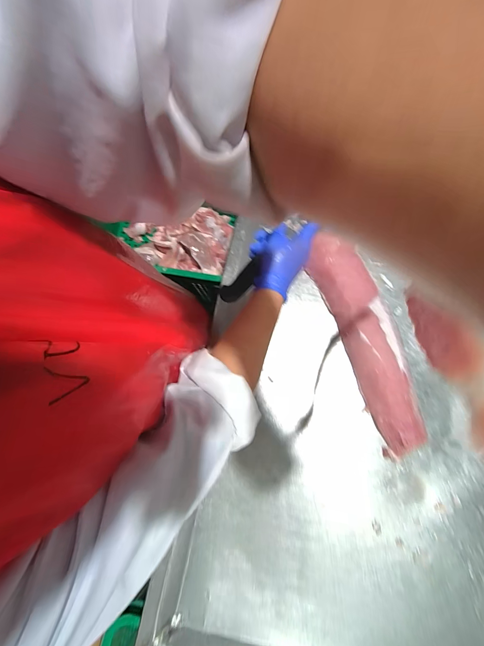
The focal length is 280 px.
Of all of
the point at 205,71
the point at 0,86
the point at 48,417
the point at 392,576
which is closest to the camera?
the point at 205,71

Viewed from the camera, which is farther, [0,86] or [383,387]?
[383,387]

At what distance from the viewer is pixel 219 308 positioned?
586 mm

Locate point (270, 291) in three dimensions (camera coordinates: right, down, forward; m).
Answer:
(0.043, -0.041, 0.386)

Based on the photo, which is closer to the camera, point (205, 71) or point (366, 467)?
point (205, 71)

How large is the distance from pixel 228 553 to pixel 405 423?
0.384 m

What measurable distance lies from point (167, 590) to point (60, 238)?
58.2 cm

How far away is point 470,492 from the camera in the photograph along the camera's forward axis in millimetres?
473

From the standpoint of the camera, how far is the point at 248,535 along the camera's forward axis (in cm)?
49.4

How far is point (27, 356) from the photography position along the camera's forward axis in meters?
0.183

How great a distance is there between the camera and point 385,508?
48.3 cm

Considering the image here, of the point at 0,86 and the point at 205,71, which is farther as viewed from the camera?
the point at 0,86

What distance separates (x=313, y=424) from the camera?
529 millimetres

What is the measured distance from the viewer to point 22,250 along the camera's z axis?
18.8 cm

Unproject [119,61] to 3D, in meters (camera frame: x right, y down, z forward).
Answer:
(-0.051, -0.111, 0.127)

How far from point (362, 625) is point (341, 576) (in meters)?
0.069

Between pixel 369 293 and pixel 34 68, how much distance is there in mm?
543

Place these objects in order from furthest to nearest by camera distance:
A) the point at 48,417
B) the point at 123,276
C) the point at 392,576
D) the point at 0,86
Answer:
the point at 392,576 → the point at 123,276 → the point at 48,417 → the point at 0,86

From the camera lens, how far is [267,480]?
0.510 meters

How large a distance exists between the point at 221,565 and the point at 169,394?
1.195 ft

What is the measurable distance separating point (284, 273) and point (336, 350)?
25.1 centimetres

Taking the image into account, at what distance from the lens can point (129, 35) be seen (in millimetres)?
124

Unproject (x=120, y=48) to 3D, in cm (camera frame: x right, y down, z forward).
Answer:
(-5.0, -11.5, 12.5)
